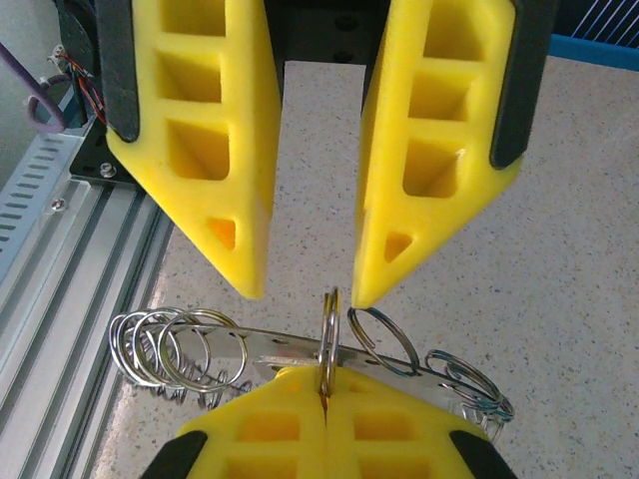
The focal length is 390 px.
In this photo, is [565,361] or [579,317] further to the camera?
[579,317]

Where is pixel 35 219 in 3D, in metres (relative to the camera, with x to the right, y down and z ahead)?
(-0.244, -0.021, 0.330)

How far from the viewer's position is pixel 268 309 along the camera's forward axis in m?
0.318

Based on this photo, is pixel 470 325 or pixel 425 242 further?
pixel 470 325

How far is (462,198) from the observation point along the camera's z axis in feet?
0.227

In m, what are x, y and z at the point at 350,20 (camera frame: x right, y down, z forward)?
(0.008, -0.059, 0.102)

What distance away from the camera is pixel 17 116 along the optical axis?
384mm

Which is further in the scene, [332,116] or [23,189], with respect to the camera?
[332,116]

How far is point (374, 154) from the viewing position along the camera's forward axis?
0.227ft

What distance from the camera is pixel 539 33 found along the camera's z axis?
0.063 metres

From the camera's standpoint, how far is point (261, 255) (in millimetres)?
81

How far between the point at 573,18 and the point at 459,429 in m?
0.750

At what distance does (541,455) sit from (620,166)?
36.1 cm

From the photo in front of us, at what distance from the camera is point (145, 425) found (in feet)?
0.871

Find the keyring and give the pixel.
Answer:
[329,327]

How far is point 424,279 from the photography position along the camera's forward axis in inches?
13.80

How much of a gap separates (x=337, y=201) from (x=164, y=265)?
16.9cm
